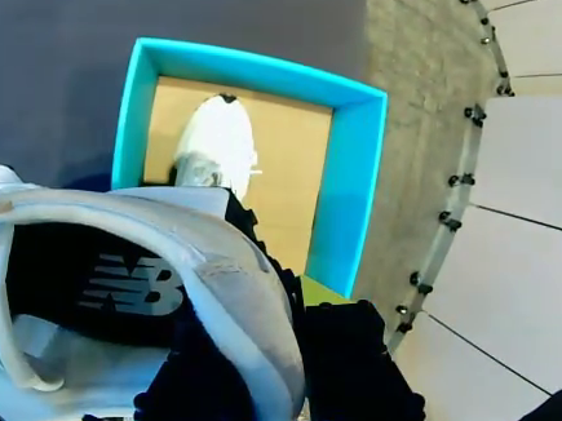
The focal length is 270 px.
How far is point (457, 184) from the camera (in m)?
1.645
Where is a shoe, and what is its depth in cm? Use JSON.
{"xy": [215, 155], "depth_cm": 32.2}
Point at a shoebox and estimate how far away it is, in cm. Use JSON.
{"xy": [318, 120], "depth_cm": 43.7}
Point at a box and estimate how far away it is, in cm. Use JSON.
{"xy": [355, 105], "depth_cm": 37.7}
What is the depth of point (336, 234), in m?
0.388
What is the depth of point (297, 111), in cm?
42.4
